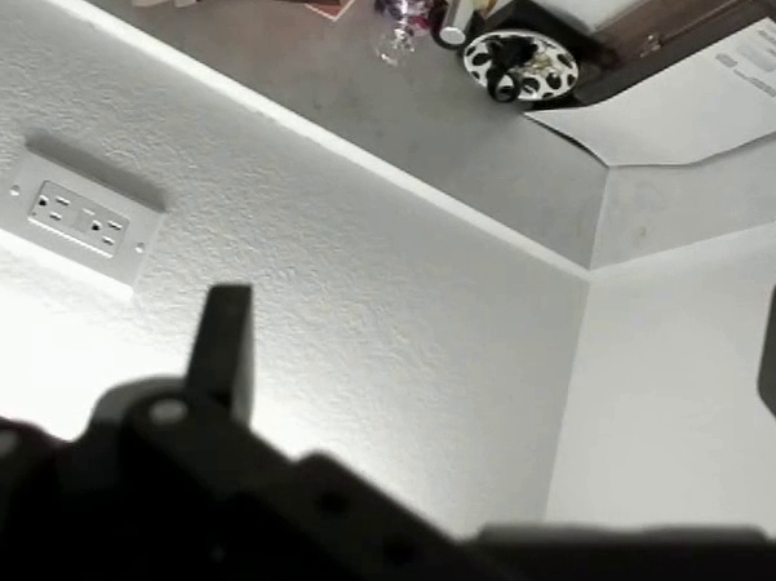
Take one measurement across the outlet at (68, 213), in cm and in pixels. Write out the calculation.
True size ≈ 6.8 cm
Opposite edges: (37, 199), (123, 239)
Size in pixels = sqrt((123 - 37)^2 + (239 - 199)^2) = 95 px
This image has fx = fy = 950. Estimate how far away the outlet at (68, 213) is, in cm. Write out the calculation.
Depth = focal length * true size / size in pixels = 950 * 6.8 / 95 = 68.0 cm
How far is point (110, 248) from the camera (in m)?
0.693
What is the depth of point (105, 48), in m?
0.724
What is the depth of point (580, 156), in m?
0.911
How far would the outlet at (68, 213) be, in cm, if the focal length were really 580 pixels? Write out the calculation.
Depth = focal length * true size / size in pixels = 580 * 6.8 / 95 = 41.5 cm
